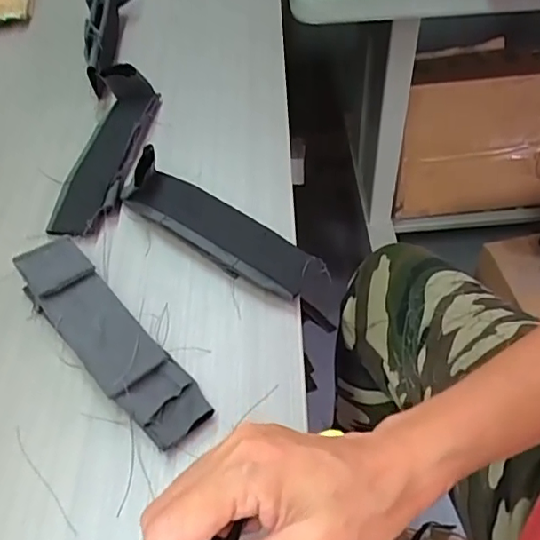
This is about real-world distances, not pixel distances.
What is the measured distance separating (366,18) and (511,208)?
69.4cm

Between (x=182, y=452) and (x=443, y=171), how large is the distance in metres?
0.989

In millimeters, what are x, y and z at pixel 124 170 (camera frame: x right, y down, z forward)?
(-133, -91, 507)

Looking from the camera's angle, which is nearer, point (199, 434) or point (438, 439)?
point (438, 439)

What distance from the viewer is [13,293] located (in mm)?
434

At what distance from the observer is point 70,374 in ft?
1.269

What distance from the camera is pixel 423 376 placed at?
52.4cm

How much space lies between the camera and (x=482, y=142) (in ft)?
3.740

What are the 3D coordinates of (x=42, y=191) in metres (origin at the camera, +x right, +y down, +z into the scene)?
(-0.209, -0.072, 0.508)

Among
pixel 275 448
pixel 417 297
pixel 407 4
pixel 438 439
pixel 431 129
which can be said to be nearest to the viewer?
pixel 275 448

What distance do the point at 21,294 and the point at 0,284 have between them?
2.6cm

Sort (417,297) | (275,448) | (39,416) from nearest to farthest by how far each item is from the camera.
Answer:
(275,448) → (39,416) → (417,297)

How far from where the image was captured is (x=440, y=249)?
1.321m

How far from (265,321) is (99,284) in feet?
0.421

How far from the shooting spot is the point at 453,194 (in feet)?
4.020

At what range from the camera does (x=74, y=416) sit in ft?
1.204

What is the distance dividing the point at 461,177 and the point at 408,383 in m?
0.769

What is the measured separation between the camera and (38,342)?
406mm

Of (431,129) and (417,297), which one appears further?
(431,129)

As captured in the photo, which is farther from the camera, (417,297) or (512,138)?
(512,138)

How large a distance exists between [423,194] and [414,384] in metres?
0.766

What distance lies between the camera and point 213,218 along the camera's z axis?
44.9cm

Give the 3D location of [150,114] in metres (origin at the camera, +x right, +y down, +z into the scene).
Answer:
(-0.119, -0.156, 0.554)
